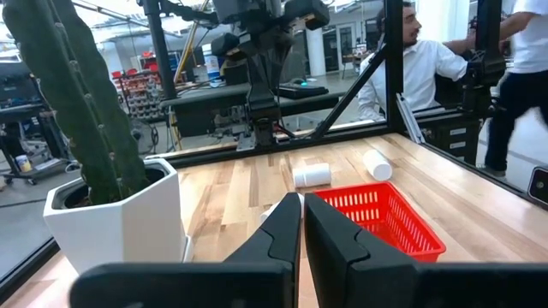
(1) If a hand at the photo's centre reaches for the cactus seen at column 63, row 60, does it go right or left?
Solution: left
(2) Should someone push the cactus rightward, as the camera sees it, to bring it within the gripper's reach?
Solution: yes
